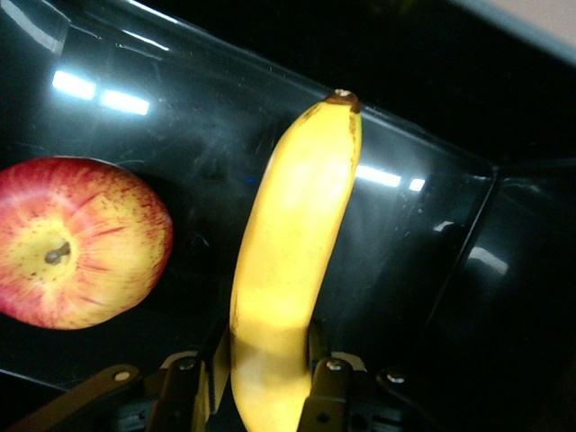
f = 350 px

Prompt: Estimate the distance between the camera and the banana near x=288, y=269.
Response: roughly 131 millimeters

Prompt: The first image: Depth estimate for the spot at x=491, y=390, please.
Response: roughly 166 millimeters

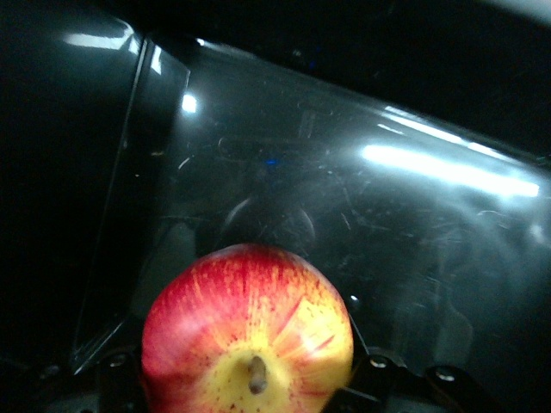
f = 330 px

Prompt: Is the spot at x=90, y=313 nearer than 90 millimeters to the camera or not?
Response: no

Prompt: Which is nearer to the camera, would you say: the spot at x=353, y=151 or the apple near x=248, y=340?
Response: the apple near x=248, y=340

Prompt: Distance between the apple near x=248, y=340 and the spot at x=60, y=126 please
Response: roughly 112 millimeters

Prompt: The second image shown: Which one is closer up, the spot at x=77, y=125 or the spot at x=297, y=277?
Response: the spot at x=297, y=277

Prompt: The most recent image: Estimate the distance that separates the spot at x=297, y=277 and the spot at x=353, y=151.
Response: roughly 94 millimeters

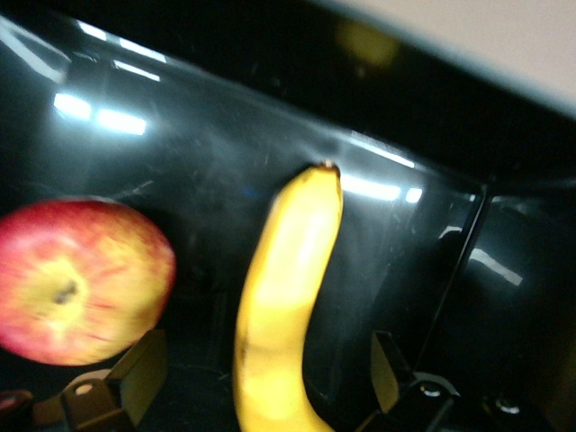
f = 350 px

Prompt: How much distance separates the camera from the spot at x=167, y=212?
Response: roughly 203 millimeters

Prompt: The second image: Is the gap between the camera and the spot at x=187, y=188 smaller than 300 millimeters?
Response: yes

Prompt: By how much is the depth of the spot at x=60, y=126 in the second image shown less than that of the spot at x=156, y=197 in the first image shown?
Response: 26 millimeters

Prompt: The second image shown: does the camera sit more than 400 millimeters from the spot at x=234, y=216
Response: no

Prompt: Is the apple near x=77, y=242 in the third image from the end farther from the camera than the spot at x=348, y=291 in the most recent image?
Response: no

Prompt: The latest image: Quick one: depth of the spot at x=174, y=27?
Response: roughly 150 millimeters

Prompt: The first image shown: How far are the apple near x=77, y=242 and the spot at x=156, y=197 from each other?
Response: roughly 41 millimeters

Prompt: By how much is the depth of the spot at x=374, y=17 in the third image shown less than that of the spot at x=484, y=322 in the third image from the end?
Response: 81 millimeters

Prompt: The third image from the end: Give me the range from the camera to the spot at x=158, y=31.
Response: roughly 179 millimeters

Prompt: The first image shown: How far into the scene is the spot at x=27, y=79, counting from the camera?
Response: roughly 178 millimeters

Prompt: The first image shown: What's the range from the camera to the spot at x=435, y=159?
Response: roughly 201 millimeters

